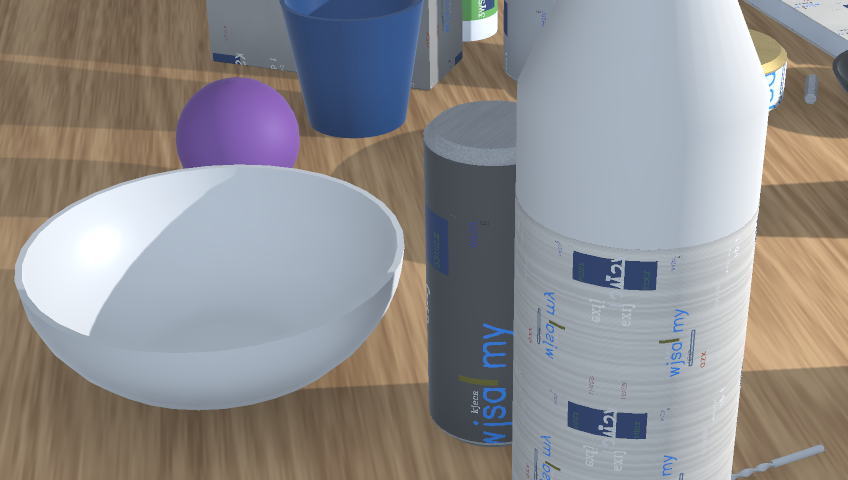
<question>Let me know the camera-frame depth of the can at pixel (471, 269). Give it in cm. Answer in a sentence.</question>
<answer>The distance from the camera to the can at pixel (471, 269) is 54.0 cm.</answer>
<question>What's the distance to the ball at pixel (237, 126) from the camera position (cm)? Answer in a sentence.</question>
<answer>From the lens, the ball at pixel (237, 126) is about 74.1 cm away.</answer>
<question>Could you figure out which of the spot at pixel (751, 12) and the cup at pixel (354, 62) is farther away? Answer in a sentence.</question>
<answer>Of the two, the spot at pixel (751, 12) and the cup at pixel (354, 62), the farther is the spot at pixel (751, 12).</answer>
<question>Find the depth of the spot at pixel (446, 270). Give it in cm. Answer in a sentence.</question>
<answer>The range from the camera to the spot at pixel (446, 270) is 54.7 cm.</answer>
